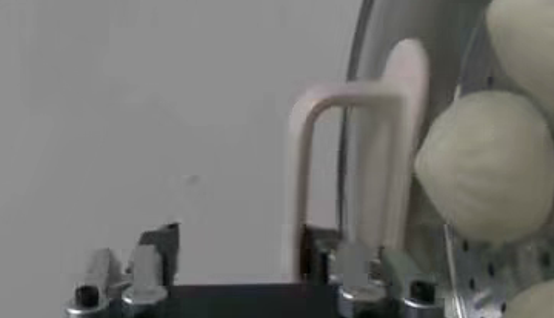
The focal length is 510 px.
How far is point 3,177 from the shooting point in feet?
1.57

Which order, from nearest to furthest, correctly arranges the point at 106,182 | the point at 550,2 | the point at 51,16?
the point at 550,2, the point at 51,16, the point at 106,182

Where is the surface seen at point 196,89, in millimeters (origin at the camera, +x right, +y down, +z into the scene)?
(-80, -68, 486)

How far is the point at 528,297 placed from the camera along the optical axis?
0.744ft

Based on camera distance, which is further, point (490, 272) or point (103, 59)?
point (103, 59)

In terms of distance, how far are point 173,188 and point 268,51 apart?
16.5 cm

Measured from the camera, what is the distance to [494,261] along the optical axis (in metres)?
0.31

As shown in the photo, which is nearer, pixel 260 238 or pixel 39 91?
pixel 39 91

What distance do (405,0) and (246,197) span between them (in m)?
0.28

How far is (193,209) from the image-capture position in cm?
51.0

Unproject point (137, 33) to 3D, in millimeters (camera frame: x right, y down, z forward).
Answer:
(-134, -121, 466)

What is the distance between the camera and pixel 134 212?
1.649 ft

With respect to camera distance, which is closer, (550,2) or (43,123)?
(550,2)

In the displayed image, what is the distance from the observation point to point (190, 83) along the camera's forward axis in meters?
0.48

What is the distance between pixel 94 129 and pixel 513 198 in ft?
1.22

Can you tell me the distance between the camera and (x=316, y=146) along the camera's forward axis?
0.52 m

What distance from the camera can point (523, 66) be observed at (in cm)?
21.8

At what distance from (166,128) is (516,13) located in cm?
34.8

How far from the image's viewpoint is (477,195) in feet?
0.85

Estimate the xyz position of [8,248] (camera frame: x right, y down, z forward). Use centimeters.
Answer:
(-27.4, 9.2, 49.3)

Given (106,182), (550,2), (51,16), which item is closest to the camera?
(550,2)

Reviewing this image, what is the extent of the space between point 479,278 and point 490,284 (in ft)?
0.04

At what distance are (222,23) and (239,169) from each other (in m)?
0.14
